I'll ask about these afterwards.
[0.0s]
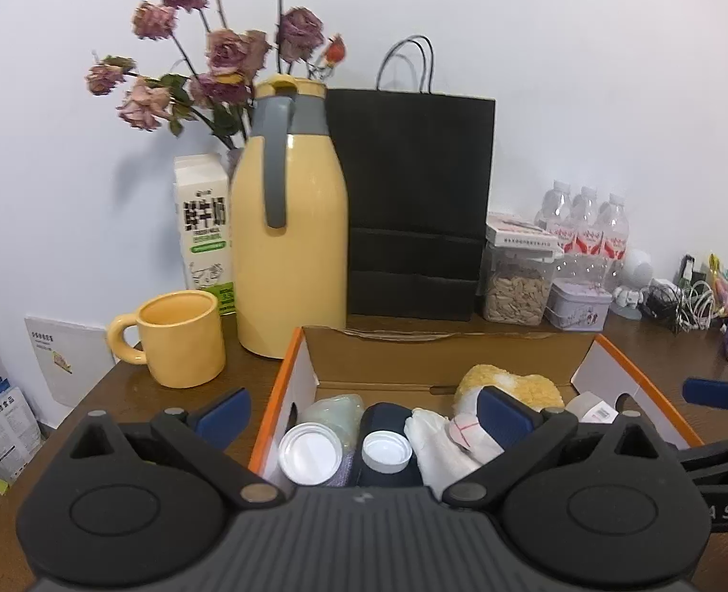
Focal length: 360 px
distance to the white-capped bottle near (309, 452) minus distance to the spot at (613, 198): -30.8 cm
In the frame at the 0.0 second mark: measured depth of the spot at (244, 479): 6.2 cm
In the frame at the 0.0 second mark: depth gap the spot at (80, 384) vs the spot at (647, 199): 26.3 cm
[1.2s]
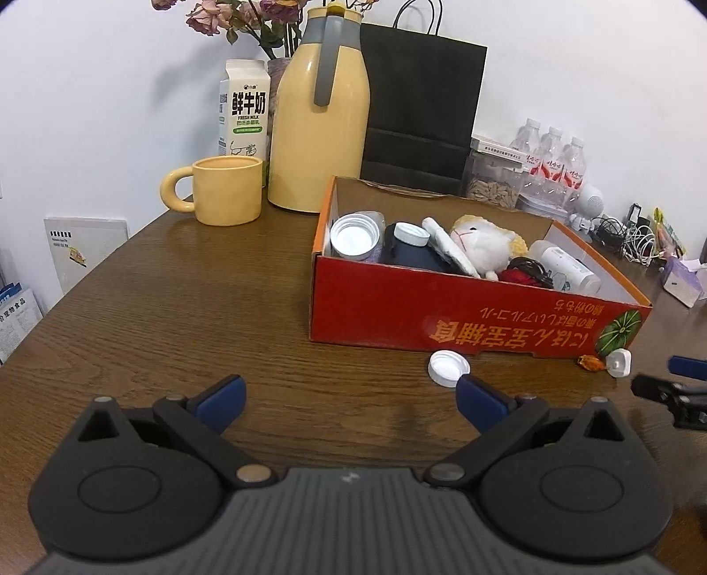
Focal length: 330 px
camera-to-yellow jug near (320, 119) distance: 38.9 cm
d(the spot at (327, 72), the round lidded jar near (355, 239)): 22.9 cm
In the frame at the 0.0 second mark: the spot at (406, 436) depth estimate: 22.4 cm
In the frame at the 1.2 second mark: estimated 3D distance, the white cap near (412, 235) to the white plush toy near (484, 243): 8.2 cm
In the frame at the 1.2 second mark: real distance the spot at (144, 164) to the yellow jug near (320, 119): 56.6 cm
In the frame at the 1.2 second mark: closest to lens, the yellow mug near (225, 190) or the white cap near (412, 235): the white cap
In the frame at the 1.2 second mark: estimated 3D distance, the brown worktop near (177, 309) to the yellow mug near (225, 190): 18.8 cm
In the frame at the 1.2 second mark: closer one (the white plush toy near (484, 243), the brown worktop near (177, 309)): the brown worktop
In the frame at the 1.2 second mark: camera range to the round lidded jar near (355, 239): 27.9 cm
